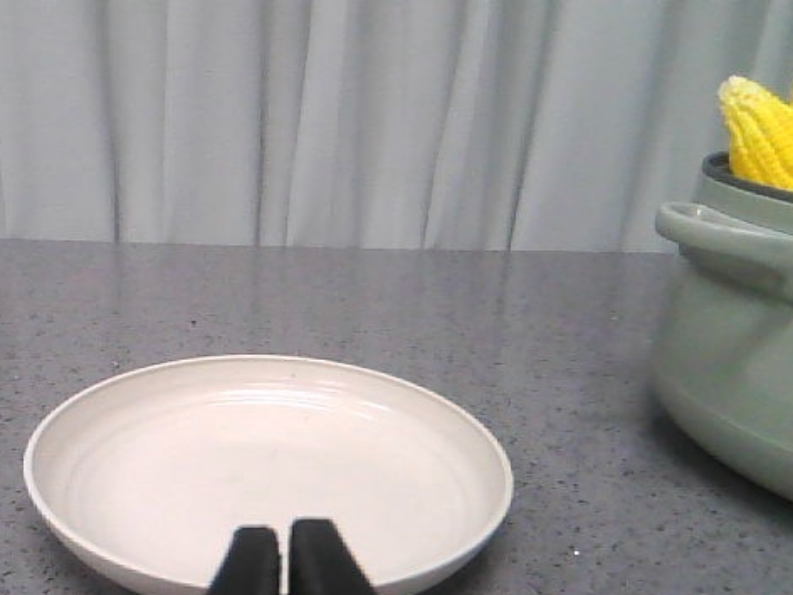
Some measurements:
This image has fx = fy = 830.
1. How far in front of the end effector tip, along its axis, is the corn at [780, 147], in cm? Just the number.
28.0
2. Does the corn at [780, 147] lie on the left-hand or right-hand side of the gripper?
right
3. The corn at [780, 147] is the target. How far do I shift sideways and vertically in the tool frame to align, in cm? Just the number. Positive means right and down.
(22.7, -2.6)
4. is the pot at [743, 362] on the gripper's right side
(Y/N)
Y
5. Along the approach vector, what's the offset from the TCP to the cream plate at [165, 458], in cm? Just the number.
23.6
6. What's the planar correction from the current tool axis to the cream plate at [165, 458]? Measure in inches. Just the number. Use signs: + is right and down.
(-1.9, 4.1)
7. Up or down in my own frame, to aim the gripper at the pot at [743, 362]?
down
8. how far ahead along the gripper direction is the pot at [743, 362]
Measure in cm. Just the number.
23.0
